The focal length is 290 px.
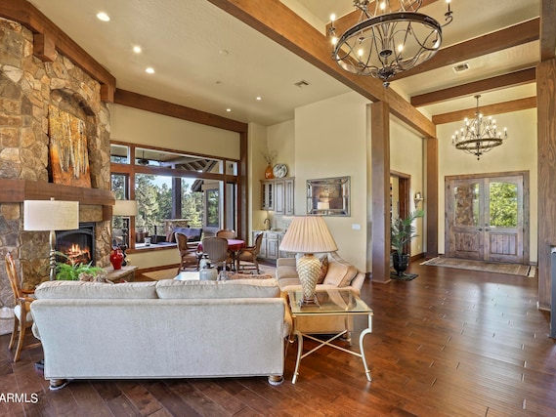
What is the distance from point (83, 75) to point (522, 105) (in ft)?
30.8

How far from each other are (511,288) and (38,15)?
8147mm

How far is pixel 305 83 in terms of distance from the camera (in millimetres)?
5687

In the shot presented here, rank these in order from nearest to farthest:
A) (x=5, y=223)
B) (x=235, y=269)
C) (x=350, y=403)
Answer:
(x=350, y=403) < (x=5, y=223) < (x=235, y=269)

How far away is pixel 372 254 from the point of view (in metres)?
5.76

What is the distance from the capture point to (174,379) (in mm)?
2445

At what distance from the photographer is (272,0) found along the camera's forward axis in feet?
10.9

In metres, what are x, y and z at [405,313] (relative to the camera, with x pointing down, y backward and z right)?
(1.44, -3.97, 1.73)

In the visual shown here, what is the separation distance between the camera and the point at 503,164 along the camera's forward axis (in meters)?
7.57

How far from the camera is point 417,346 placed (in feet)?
9.99

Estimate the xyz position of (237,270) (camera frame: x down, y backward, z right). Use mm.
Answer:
(1361, -6492, -884)

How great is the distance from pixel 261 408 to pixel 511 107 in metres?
8.78

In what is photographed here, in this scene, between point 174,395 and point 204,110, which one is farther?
point 204,110

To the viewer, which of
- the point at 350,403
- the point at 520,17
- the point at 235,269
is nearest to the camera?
the point at 350,403

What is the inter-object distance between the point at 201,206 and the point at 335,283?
236 inches

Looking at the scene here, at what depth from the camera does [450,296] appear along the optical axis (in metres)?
4.75

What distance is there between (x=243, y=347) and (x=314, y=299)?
75cm

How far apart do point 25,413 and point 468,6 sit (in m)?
6.04

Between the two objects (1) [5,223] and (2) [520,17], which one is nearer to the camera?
(1) [5,223]

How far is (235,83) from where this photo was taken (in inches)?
225

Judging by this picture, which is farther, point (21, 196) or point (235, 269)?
point (235, 269)

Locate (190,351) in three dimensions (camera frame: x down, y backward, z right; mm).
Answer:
(1113, -2293, -685)

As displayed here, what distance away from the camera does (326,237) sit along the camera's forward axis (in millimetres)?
2656
